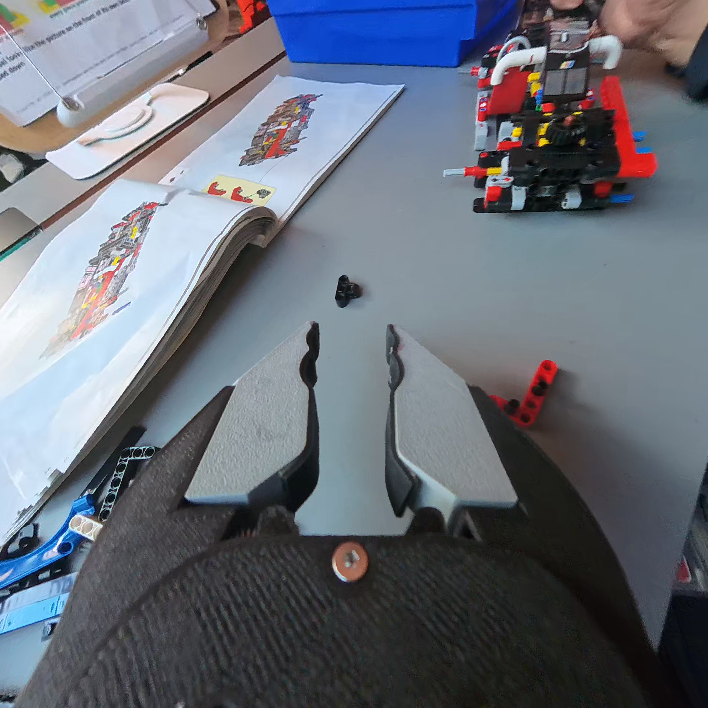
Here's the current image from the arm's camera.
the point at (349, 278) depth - 222mm
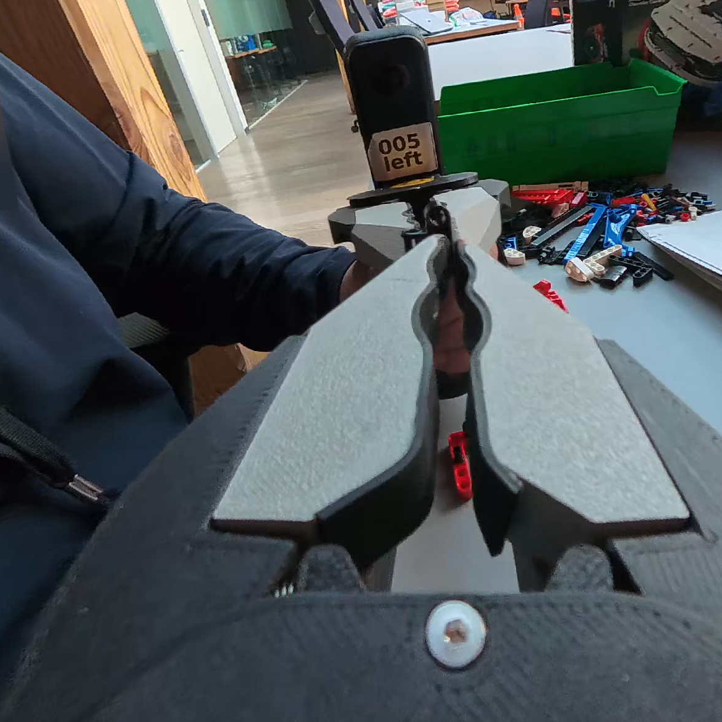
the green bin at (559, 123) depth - 490mm
